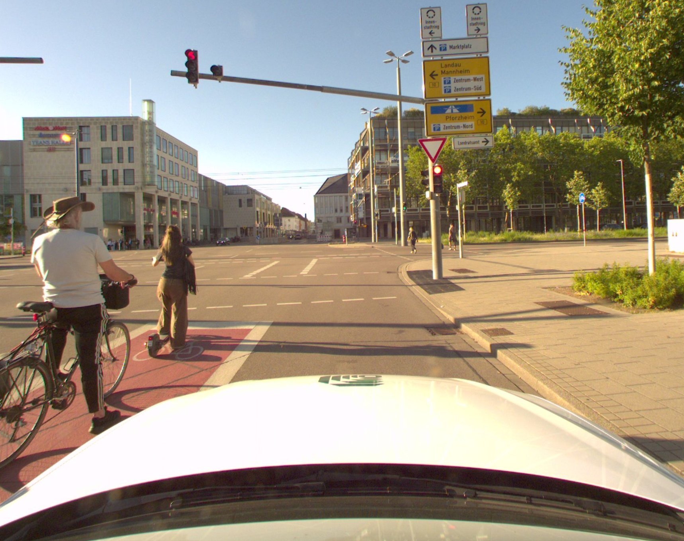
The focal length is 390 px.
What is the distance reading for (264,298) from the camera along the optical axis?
8701 mm

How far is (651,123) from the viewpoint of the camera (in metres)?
6.89

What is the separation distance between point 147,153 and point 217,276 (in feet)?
191

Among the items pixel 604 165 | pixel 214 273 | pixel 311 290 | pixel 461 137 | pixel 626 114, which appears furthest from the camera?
pixel 604 165

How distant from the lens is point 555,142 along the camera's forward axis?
5264 centimetres

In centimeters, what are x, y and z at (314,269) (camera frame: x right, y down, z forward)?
(-105, -7, 1507)

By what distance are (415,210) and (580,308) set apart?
202 feet

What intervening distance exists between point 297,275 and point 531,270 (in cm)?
740

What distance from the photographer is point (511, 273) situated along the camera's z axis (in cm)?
1153

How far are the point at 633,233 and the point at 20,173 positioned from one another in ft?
264

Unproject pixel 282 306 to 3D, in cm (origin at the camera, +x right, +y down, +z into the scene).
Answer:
(-119, 70, 795)

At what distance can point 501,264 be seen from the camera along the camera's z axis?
14.2 m

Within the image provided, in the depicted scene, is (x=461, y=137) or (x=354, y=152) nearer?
(x=461, y=137)

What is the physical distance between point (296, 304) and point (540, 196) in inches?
2816

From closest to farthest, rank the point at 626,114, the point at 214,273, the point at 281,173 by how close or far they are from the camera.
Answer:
the point at 626,114, the point at 214,273, the point at 281,173

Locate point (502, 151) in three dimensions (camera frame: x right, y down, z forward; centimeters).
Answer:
(2876, -2085, 6691)

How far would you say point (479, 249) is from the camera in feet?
81.1

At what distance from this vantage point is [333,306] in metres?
7.71

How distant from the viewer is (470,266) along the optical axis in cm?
1399

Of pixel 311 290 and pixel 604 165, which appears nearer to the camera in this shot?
pixel 311 290

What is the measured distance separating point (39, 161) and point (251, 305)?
70.7m

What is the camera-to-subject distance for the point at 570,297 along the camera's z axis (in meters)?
7.40

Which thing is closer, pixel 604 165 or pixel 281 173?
pixel 281 173
